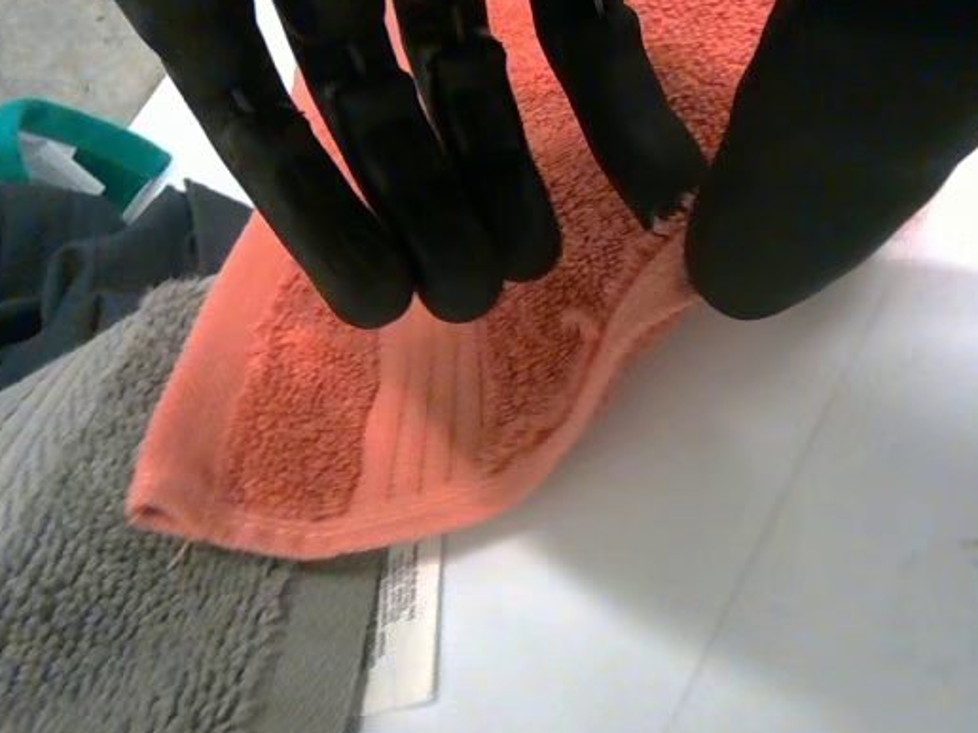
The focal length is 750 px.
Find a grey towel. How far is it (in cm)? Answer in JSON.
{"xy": [76, 586], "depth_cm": 13.2}
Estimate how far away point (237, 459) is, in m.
0.152
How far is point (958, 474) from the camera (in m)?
0.099
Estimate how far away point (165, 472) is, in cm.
14.3
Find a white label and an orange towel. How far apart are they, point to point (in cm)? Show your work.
White label: pixel (400, 625), depth ≈ 14.2 cm
Orange towel: pixel (380, 417), depth ≈ 15.4 cm
Offset across the image ≈ 3.9 cm
Depth offset = 15.4 - 14.2 = 1.2 cm
Total distance = √(offset across the image² + depth offset²) = √(3.9² + 1.2²) = 4.1 cm
